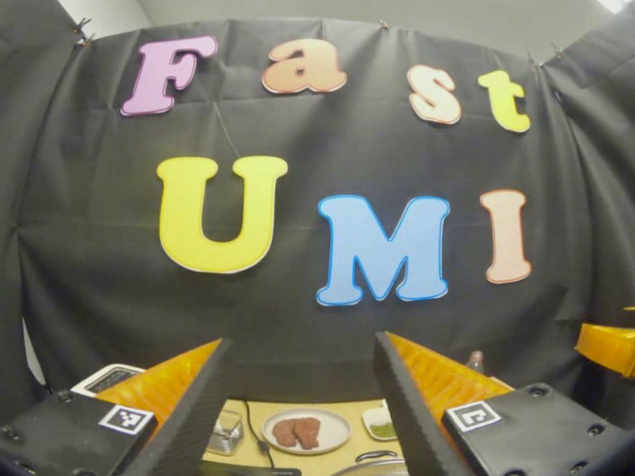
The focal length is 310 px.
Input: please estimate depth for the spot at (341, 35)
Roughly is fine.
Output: 819 mm
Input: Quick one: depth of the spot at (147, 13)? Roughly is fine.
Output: 1406 mm
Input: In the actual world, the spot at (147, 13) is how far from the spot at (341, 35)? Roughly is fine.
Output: 1892 mm
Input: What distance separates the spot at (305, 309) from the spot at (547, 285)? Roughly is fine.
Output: 858 mm
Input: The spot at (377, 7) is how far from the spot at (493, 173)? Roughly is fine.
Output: 1715 mm
